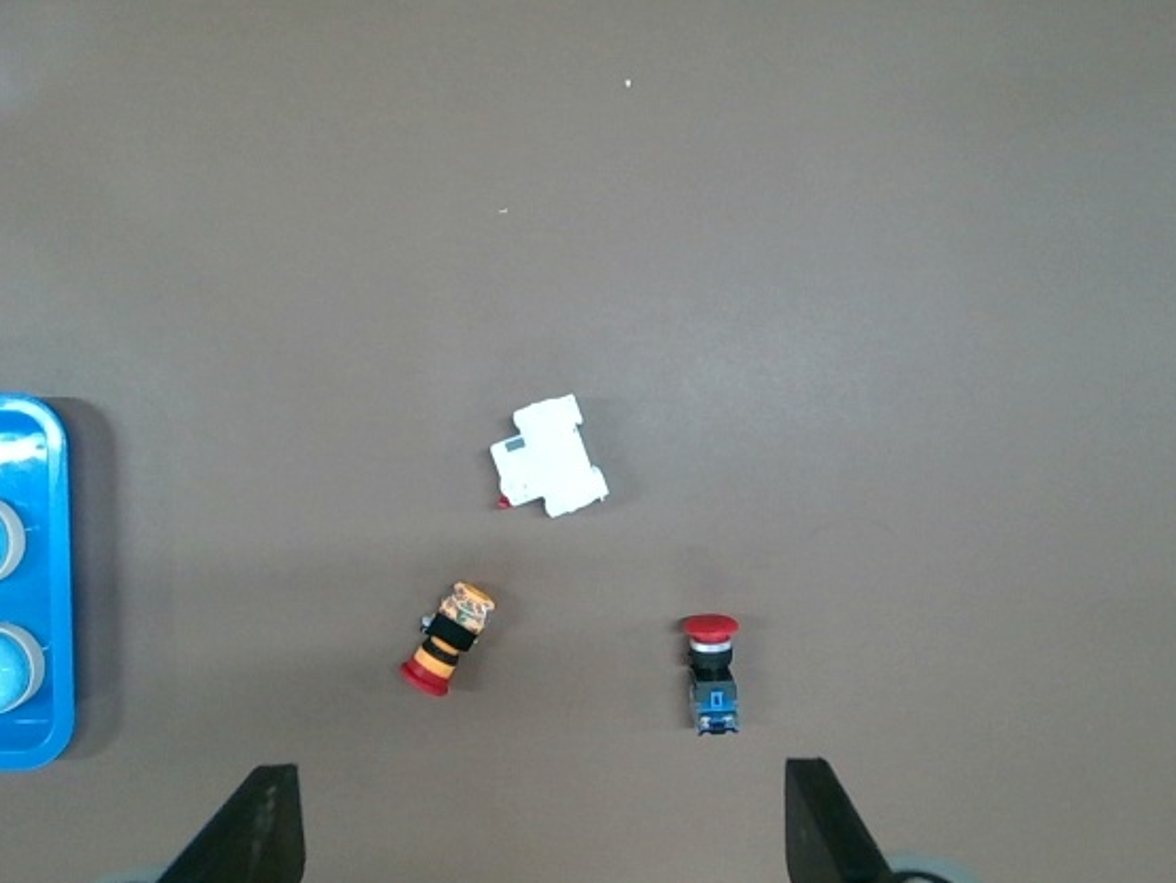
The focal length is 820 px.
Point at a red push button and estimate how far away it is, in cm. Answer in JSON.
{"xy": [710, 671], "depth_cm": 57.0}
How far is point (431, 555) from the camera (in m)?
0.598
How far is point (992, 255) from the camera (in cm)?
59.1
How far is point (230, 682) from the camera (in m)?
0.601
